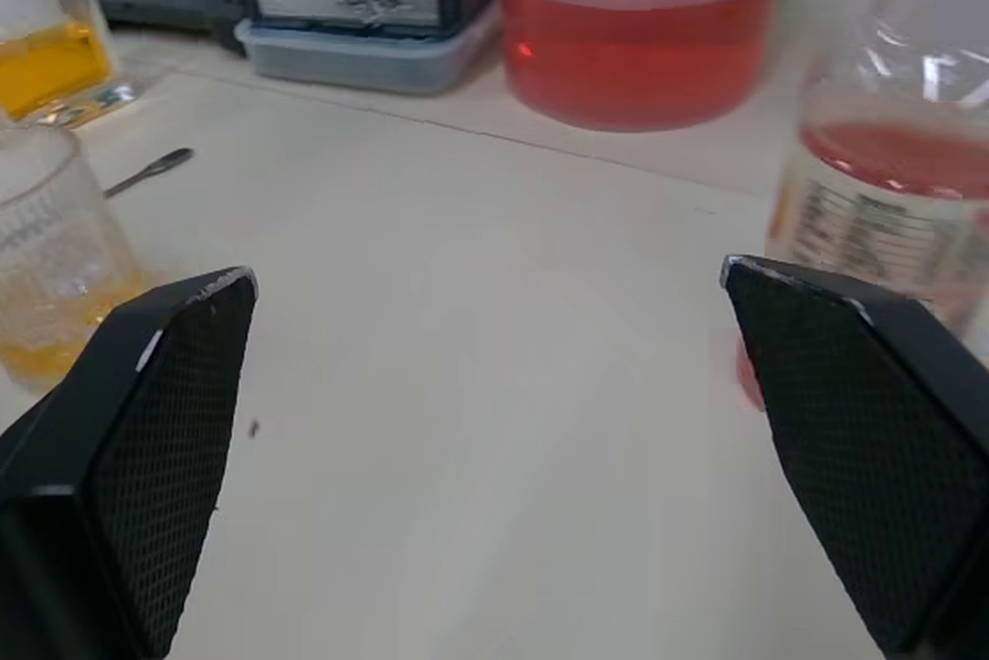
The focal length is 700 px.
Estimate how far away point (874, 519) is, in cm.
7.0
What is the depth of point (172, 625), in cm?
7.1
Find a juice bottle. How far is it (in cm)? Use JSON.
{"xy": [887, 181], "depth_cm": 18.0}
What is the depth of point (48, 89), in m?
0.46
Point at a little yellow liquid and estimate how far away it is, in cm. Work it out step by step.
Pixel: (29, 73)
Opposite edges: (28, 36), (57, 100)
Size in the image = sqrt((57 - 28)^2 + (100 - 36)^2) = 70 px
Actual size ≈ 4.4 cm
Depth = focal length * actual size / size in the image = 700 * 4.4 / 70 = 44.0 cm
